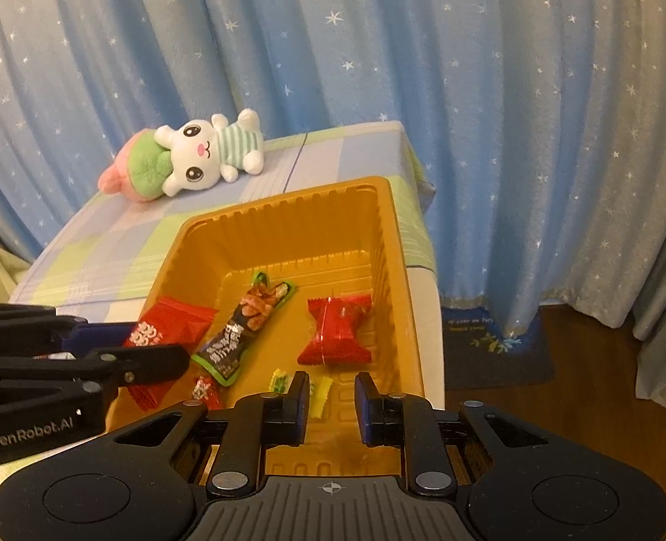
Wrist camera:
The estimated distance from the surface at <473, 60> to the surface at <575, 353> is 945 millimeters.
The z-distance from the camera to the surface at <318, 55> is 597 millimeters.
For the surface at <138, 336> versus the surface at <473, 60>, the deeper object is the surface at <473, 60>.
